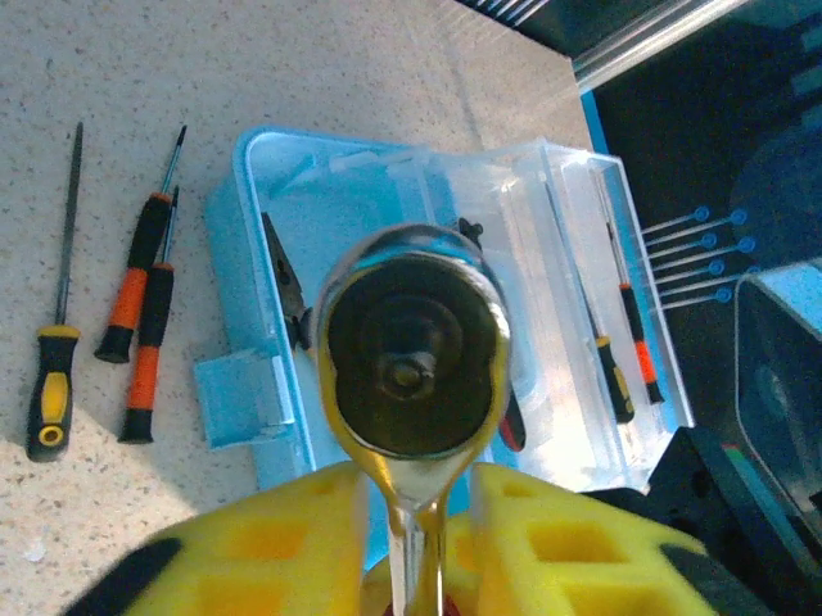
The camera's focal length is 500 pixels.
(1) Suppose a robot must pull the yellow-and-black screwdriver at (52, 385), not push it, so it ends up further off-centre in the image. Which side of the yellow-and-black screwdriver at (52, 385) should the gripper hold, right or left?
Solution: left
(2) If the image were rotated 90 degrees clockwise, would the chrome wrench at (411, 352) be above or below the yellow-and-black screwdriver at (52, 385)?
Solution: below
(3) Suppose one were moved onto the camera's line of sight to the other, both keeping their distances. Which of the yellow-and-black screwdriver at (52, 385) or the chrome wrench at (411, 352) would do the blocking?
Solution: the chrome wrench
